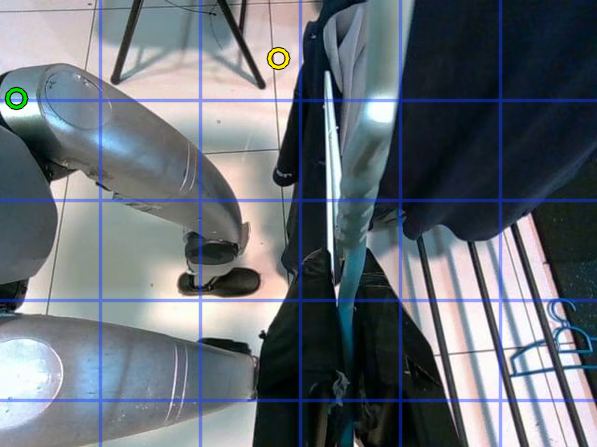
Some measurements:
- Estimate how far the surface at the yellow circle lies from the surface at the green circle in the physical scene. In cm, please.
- About 90.6 centimetres, straight-line.
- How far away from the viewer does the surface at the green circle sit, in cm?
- Around 27.9 centimetres.
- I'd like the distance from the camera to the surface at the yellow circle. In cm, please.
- Looks like 108.8 centimetres.
